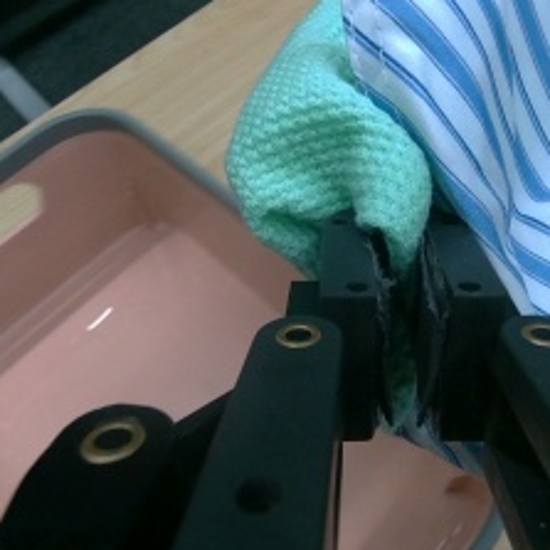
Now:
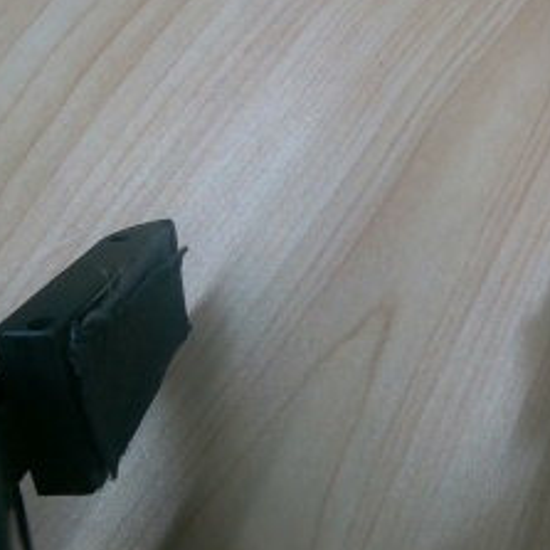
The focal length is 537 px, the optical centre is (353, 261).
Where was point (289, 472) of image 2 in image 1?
out of view
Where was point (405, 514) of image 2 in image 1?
out of view
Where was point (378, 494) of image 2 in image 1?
out of view
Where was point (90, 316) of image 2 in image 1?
on the gripper
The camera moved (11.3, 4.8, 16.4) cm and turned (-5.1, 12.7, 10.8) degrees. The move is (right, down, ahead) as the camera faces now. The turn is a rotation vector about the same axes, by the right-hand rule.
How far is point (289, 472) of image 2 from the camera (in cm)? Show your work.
Match in image 1: out of view, so can't triangulate
Estimated depth ≈ 9.4 cm
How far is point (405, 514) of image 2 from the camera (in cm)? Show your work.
Match in image 1: out of view, so can't triangulate
Estimated depth ≈ 9.1 cm
